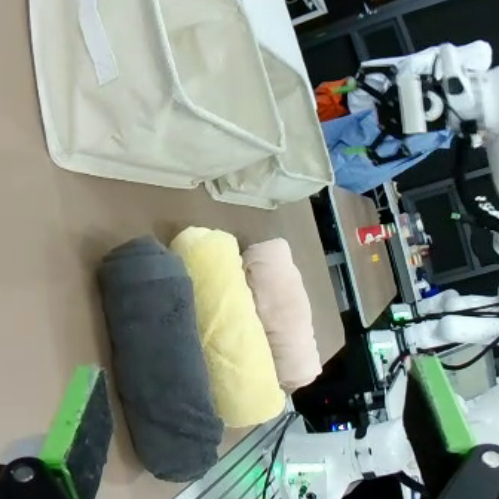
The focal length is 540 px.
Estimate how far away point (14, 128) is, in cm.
41.2
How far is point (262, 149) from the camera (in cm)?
59.3
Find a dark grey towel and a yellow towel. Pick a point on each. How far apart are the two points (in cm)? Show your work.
Dark grey towel: at (159, 373), depth ≈ 42.5 cm
Yellow towel: at (245, 391), depth ≈ 54.8 cm
Gap in the image plane ≈ 8.7 cm
Depth gap = 54.8 − 42.5 = 12.3 cm
Total distance = √(gap in the image plane² + depth gap²) = √(8.7² + 12.3²) = 15.1 cm
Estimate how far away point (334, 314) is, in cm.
119.1
